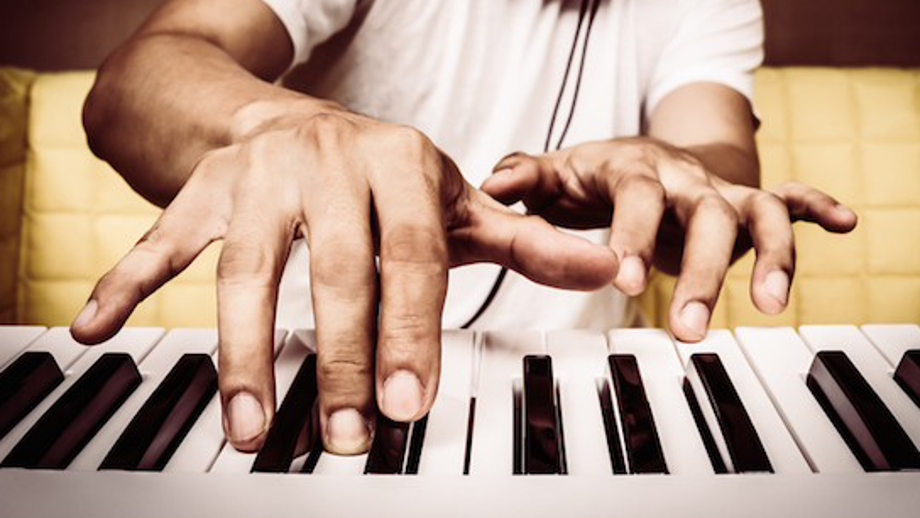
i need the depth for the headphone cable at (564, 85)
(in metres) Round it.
0.69 metres

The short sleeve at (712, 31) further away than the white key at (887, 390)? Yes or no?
Yes

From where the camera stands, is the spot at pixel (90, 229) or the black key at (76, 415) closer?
The black key at (76, 415)

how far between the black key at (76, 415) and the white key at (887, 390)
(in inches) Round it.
14 inches

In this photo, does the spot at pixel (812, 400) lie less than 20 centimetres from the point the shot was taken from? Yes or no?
No

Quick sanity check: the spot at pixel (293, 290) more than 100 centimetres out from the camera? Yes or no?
No

